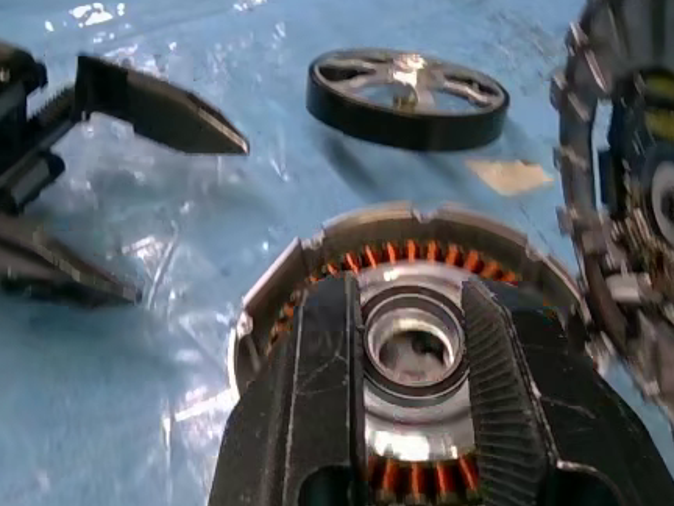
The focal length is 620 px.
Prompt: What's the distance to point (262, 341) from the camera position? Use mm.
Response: About 167 mm

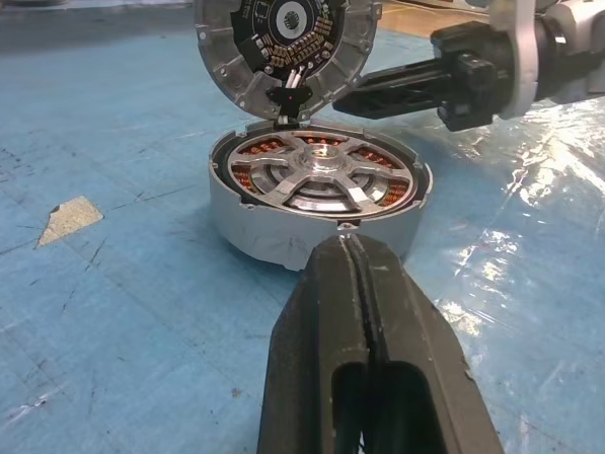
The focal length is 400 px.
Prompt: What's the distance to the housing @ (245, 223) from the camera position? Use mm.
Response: About 145 mm

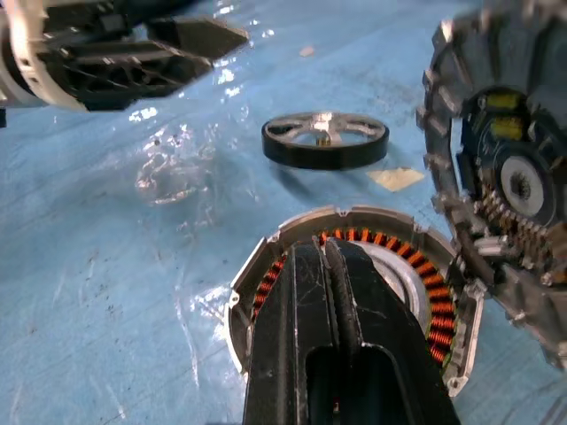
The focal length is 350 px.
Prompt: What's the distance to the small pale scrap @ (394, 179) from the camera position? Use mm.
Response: About 218 mm

